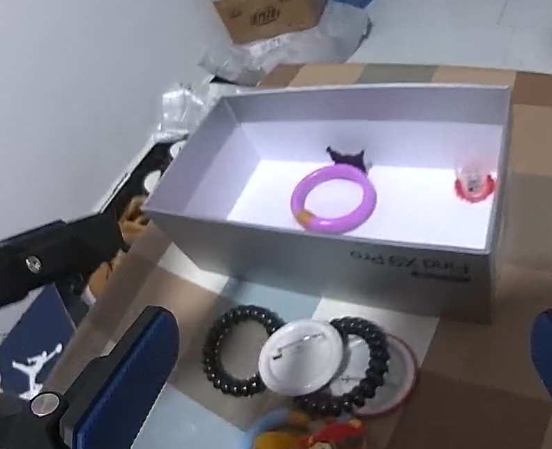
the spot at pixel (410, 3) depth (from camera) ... 119.3 cm
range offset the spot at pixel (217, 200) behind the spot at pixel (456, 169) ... 5.2 cm
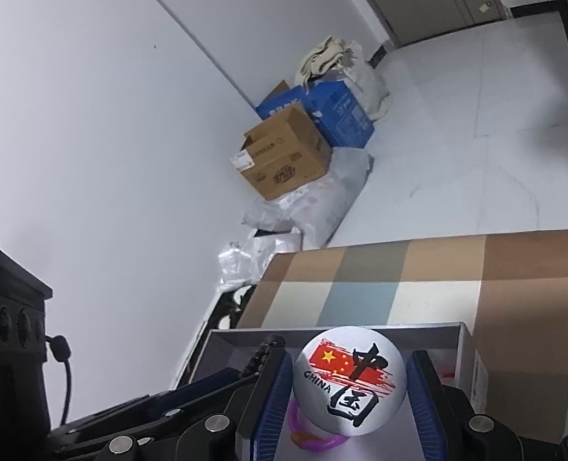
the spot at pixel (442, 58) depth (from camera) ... 152.9 cm
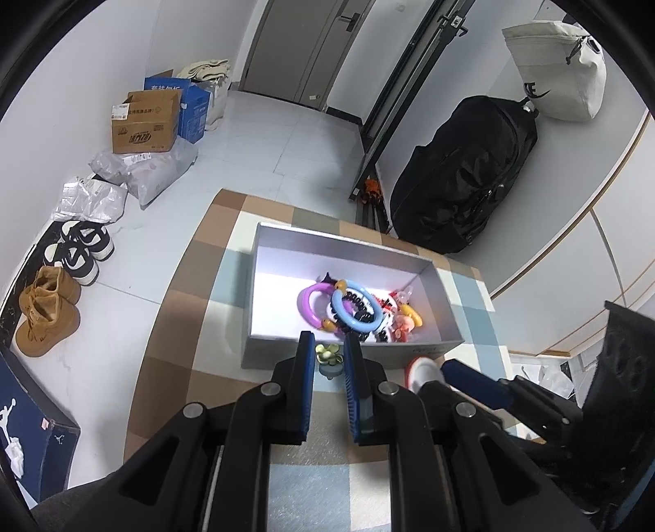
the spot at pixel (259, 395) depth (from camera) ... 7.4 cm
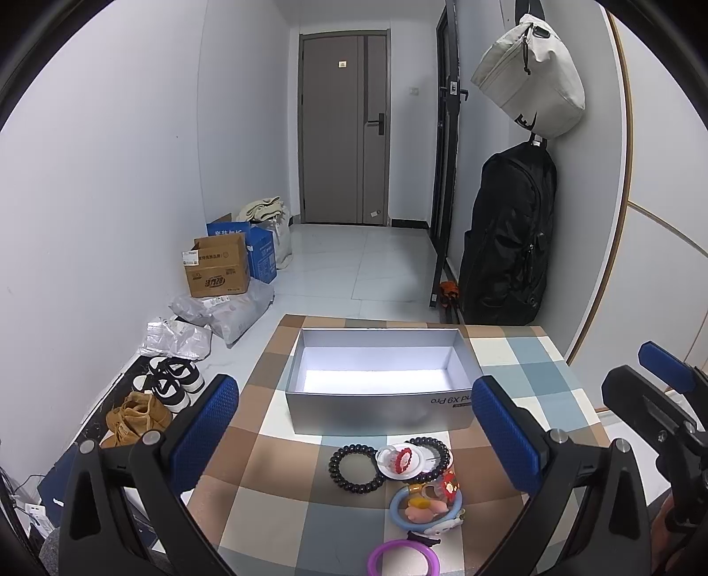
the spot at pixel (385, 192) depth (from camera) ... 237.1 cm
